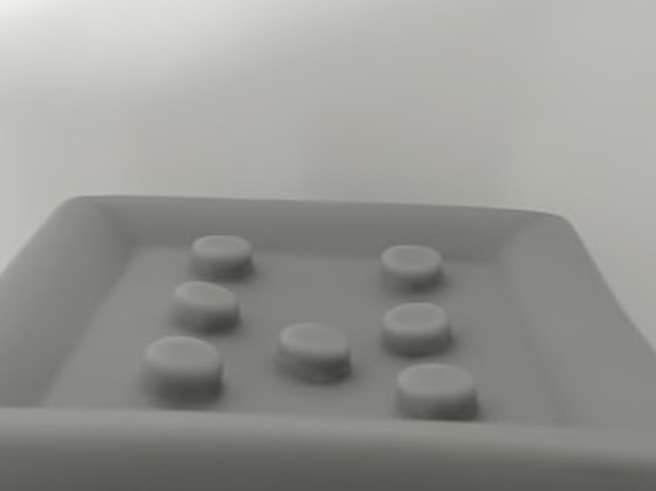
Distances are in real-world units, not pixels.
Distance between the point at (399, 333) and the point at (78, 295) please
About 2.8 centimetres.
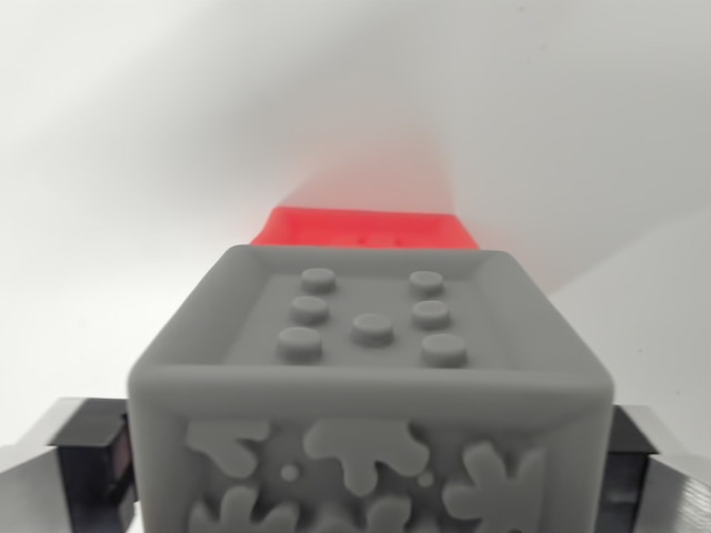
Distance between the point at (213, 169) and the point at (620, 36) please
About 11.7 centimetres.
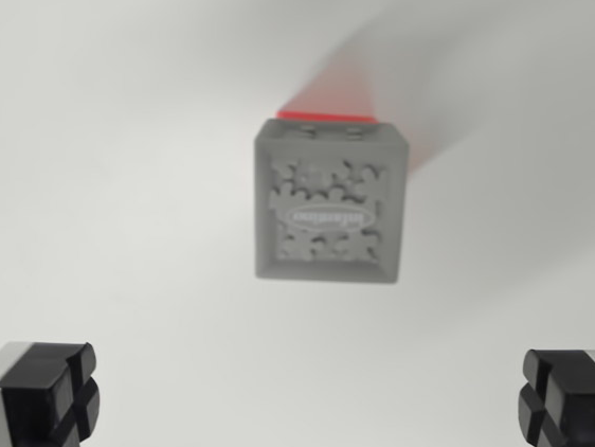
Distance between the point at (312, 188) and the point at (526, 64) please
About 15.6 centimetres.
